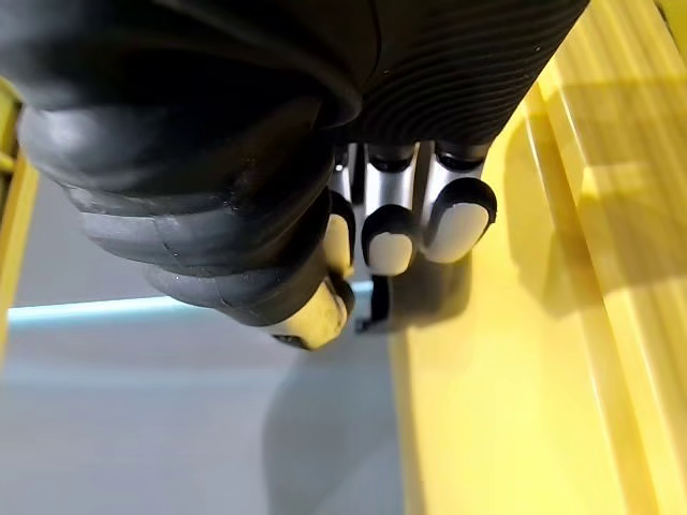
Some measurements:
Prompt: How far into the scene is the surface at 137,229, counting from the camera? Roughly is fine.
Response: 0.07 meters

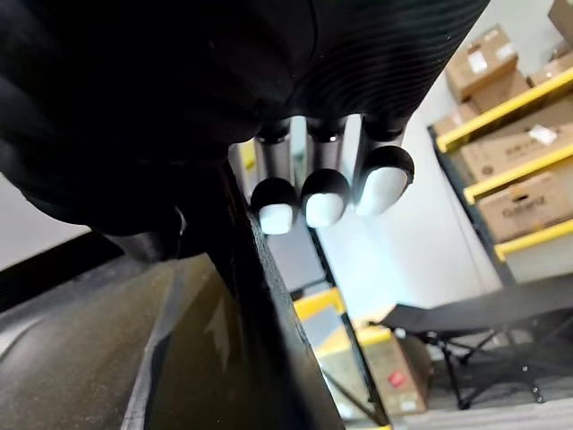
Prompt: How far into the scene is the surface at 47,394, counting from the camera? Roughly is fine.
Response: 0.08 meters

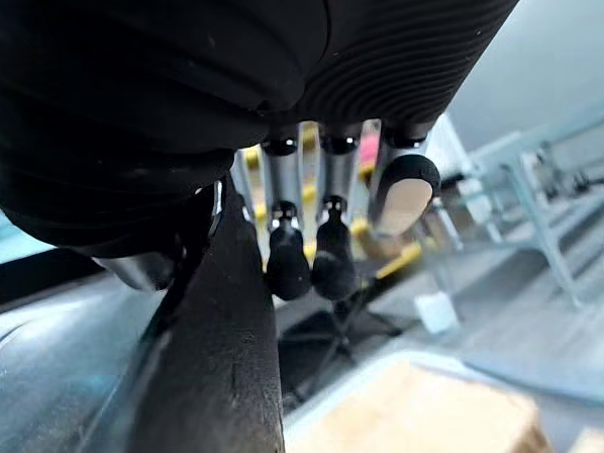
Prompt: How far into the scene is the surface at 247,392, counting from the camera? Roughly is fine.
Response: 0.08 meters

